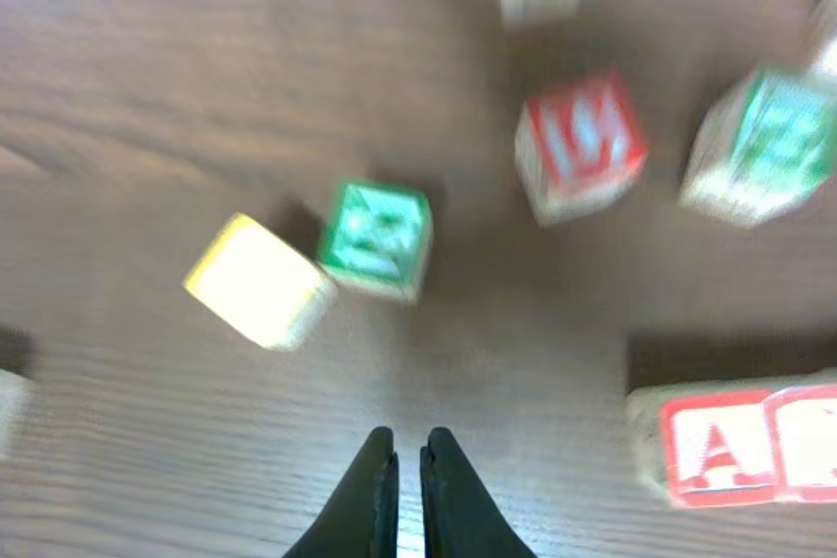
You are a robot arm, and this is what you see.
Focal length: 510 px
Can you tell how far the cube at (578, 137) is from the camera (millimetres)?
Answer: Around 156 mm
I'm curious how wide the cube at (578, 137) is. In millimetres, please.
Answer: Around 41 mm
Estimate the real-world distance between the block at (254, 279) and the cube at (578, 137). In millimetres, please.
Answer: Around 110 mm
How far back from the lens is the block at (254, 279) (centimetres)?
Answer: Around 15.8 cm
